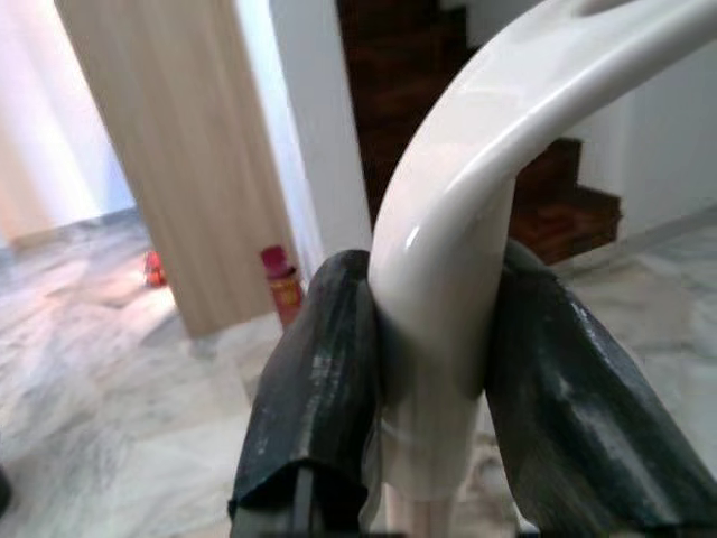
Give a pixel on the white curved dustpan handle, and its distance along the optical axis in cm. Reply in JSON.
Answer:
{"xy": [454, 291], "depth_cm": 6.6}

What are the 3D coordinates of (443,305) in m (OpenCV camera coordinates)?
(0.012, 0.007, 0.067)

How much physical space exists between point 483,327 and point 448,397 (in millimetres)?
16

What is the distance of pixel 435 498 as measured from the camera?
0.341 ft

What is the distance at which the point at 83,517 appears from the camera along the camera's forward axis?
1.000 metres

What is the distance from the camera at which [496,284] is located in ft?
0.234

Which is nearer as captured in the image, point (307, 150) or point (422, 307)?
point (422, 307)

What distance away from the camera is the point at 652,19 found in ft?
0.253

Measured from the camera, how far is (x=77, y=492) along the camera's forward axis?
3.486ft

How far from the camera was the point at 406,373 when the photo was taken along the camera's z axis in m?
0.077

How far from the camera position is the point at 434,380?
0.077 metres

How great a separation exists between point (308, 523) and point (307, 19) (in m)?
1.021

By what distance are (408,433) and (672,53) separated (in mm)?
83

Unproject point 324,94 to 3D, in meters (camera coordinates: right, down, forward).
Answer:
(-0.076, -0.364, 0.997)

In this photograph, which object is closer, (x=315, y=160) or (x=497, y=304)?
(x=497, y=304)

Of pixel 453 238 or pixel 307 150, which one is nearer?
pixel 453 238

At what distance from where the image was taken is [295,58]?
0.959 m

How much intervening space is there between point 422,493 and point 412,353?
1.86 inches
